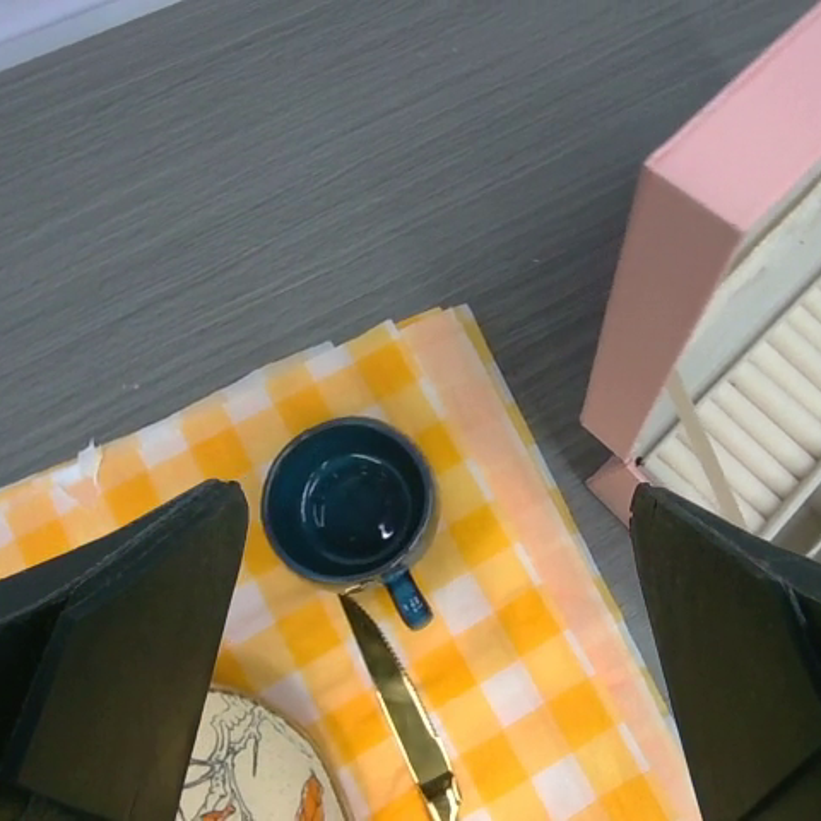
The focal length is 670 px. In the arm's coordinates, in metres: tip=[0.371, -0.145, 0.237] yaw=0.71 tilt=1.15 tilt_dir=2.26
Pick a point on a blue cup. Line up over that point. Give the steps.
Blue cup: pixel (349, 512)
Spot straight below the gripper: (427, 551)
Error right in the image ≈ -0.041 m
Error up in the image ≈ 0.023 m
Image right, in the arm's axes = (cos(yaw), sin(yaw)) = (cos(0.71), sin(0.71)) = (0.758, 0.652)
Image up, in the arm's axes = (-sin(yaw), cos(yaw)) = (-0.652, 0.758)
Move = error right × image right + error up × image up = -0.041 × (0.758, 0.652) + 0.023 × (-0.652, 0.758) = (-0.046, -0.009) m
Target = tip + move = (0.371, -0.145) + (-0.046, -0.009) = (0.325, -0.154) m
Distance to move = √((-0.046)² + (-0.009)²) = 0.047 m
Lined up before the move (within 0.02 m)? 0.047 ≥ 0.02, so no
